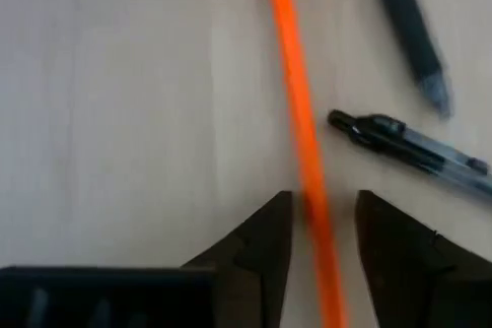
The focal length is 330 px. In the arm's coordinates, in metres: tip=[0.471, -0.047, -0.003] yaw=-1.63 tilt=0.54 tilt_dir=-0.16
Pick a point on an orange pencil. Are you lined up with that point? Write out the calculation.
Orange pencil: at (302, 145)
Spot straight below the gripper: (325, 205)
Gap right in the picture ≈ -0.007 m
Gap up in the picture ≈ 0.020 m
Picture right, in the arm's axes = (cos(yaw), sin(yaw)) = (cos(-1.63), sin(-1.63)) = (-0.059, -0.998)
Picture up, in the arm's axes = (-sin(yaw), cos(yaw)) = (0.998, -0.059)
Move = gap right * picture right + gap up * picture up = -0.007 * (-0.059, -0.998) + 0.020 * (0.998, -0.059) = (0.020, 0.006) m
New position = tip + move = (0.471, -0.047) + (0.020, 0.006) = (0.491, -0.041) m
Length of the move = sqrt(0.020^2 + 0.006^2) = 0.021 m
Lined up (within 0.02 m)? 0.021 >= 0.02, so no
